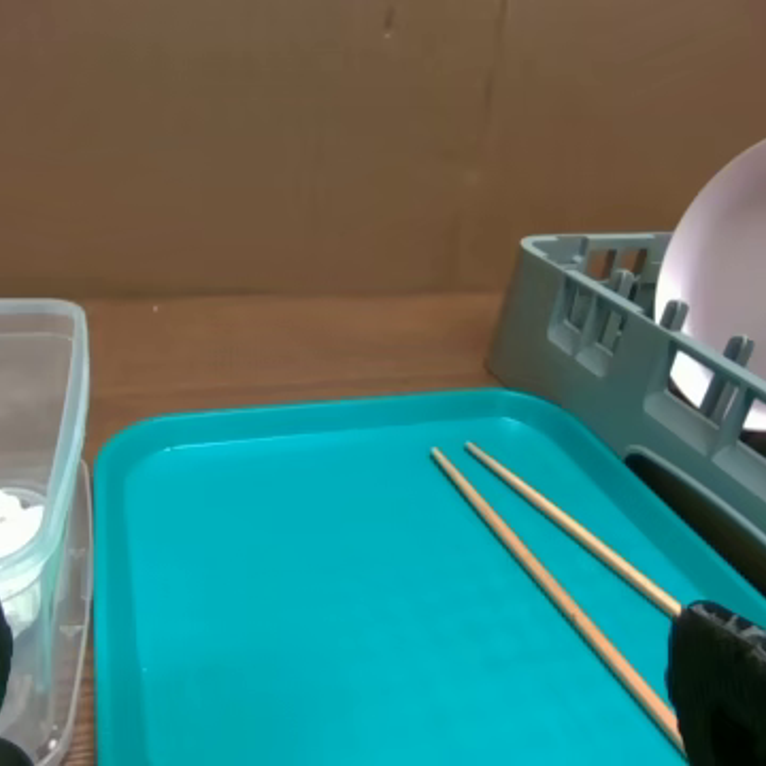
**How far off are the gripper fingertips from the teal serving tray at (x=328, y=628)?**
about 8.7in

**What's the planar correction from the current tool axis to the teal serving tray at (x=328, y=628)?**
left: 0.2in, then down: 6.2in

